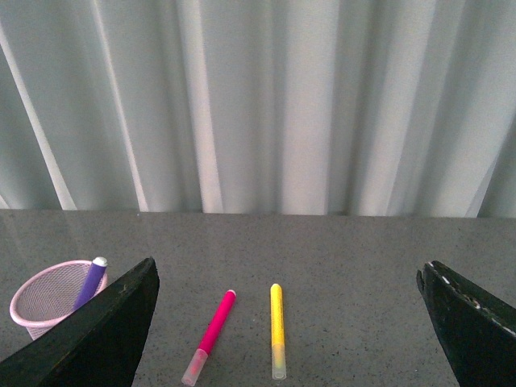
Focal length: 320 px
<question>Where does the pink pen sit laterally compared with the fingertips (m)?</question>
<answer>left: 0.068 m</answer>
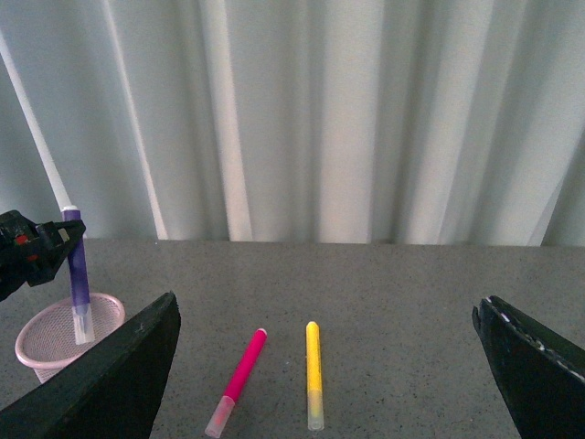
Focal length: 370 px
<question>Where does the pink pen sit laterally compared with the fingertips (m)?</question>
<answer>left: 0.070 m</answer>
